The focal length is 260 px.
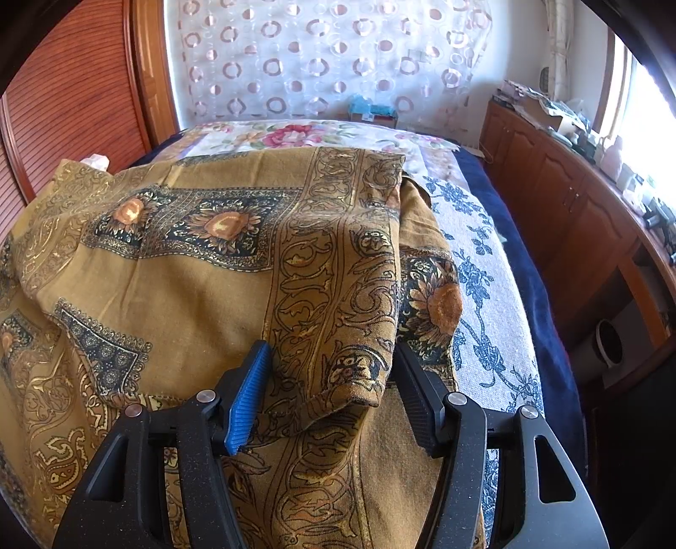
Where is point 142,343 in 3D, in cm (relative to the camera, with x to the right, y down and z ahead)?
(-10.2, 3.4, 11.0)

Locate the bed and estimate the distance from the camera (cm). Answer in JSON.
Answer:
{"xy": [477, 236], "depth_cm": 18.4}

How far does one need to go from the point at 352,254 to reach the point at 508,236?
69.1 centimetres

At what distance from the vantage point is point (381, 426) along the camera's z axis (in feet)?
0.312

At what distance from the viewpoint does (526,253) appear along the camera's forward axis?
0.562 meters

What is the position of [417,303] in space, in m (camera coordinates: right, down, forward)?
(0.041, 0.011, 0.118)

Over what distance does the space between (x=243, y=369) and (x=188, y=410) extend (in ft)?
0.093

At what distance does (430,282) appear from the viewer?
123 mm

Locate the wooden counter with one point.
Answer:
[591, 202]

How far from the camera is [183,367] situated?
10.4cm

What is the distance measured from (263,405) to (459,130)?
80.93 inches

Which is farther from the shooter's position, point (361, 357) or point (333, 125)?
point (333, 125)

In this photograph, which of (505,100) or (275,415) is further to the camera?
(505,100)

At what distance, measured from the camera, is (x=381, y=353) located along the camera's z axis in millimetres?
88

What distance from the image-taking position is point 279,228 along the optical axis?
14.6 centimetres

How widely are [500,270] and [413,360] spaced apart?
120 mm

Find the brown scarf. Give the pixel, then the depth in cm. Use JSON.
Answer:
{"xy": [211, 262], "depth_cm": 14.0}

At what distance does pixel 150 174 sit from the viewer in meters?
0.222

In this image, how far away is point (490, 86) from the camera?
1187 millimetres

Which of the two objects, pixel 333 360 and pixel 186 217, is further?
pixel 186 217
